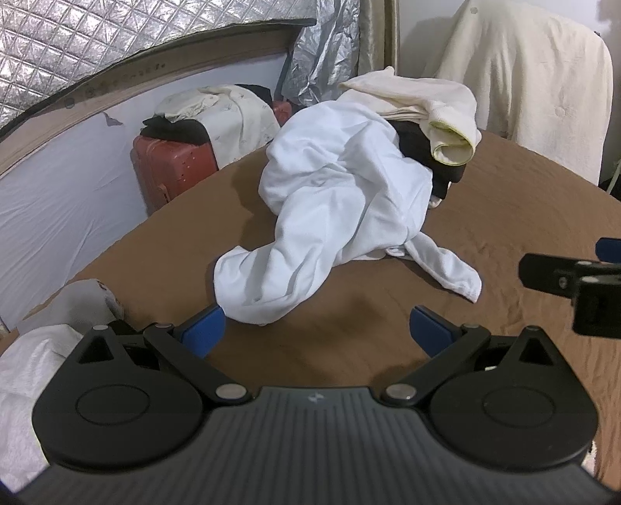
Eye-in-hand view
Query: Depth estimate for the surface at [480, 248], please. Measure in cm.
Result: approx. 40.0 cm
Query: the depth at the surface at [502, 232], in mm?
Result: approx. 426 mm
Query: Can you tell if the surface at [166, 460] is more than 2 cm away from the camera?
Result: yes
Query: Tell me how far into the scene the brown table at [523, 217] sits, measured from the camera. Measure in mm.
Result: approx. 454 mm
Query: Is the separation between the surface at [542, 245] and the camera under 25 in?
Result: yes
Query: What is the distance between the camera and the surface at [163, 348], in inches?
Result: approx. 3.2 in
